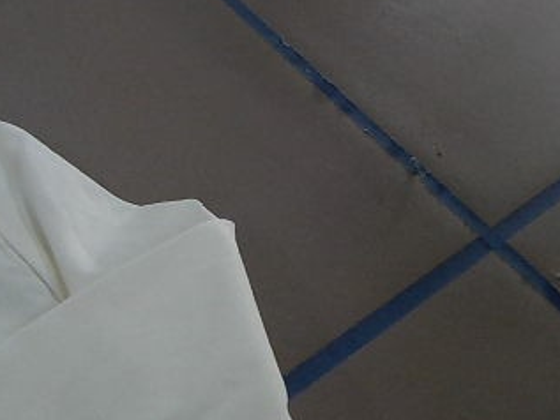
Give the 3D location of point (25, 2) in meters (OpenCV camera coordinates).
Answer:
(-0.142, -0.117, 0.464)

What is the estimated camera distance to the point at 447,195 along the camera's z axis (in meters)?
0.44

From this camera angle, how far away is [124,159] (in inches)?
15.96

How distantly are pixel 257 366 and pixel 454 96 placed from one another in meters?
0.24

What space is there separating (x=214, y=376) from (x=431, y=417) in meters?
0.09

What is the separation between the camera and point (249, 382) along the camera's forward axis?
32.1 centimetres

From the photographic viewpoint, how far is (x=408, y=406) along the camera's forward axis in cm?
34.9

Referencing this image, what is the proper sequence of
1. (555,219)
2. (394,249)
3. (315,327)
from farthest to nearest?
1. (555,219)
2. (394,249)
3. (315,327)

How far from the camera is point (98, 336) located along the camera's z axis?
0.34 metres

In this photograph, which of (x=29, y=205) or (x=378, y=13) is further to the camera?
(x=378, y=13)

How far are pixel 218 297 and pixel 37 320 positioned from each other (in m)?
0.07

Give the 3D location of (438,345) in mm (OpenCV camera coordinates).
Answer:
(72, 61, 373)

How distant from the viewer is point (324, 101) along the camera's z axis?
1.525 feet

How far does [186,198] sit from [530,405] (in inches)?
7.26

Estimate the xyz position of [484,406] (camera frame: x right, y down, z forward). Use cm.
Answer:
(8.9, 8.6, 35.7)

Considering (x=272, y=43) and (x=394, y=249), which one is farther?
(x=272, y=43)

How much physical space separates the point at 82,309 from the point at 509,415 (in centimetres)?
18.7

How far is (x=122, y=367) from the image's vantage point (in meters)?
0.33

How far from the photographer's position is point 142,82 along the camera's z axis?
17.45 inches

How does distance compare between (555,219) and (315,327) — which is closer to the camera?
(315,327)

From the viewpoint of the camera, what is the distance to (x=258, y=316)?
1.109ft

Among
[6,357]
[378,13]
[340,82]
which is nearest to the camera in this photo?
[6,357]

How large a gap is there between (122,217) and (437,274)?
15.2 centimetres
